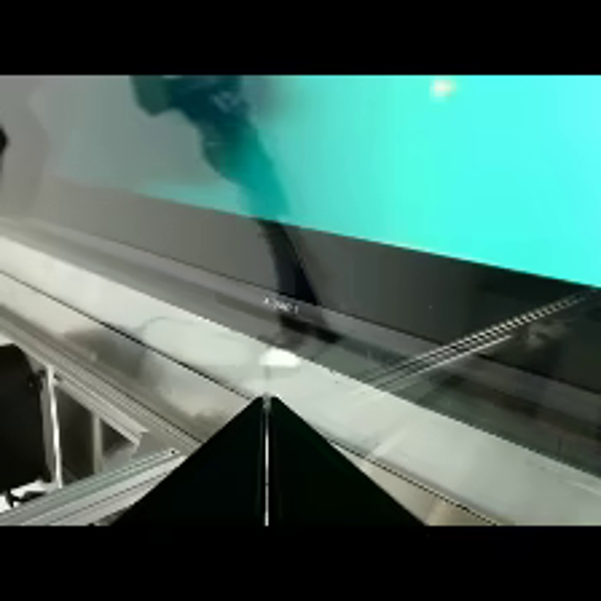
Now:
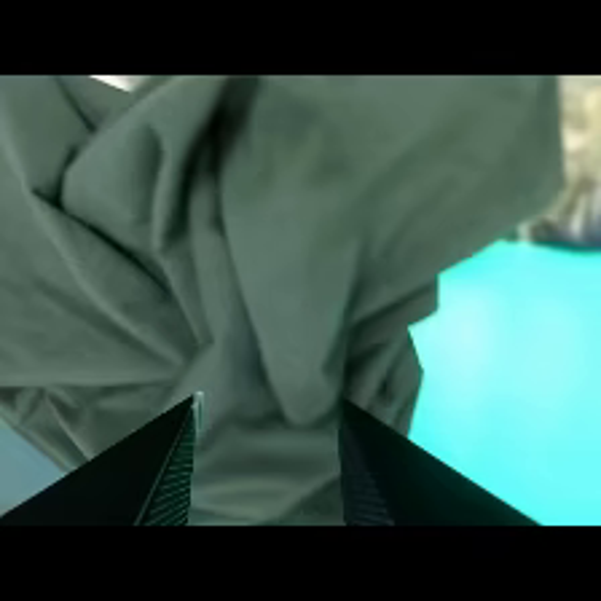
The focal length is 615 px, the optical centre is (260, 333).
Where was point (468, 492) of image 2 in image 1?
on the gripper
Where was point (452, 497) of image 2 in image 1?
on the gripper
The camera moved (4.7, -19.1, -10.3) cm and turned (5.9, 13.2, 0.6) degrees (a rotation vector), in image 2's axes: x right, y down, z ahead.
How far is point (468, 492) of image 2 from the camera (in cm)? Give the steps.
Same point in image 1: it moves with the camera, so can't triangulate
Depth by eye: about 15.2 cm
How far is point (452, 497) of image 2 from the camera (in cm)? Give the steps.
Same point in image 1: it moves with the camera, so can't triangulate
Depth by eye: about 14.9 cm
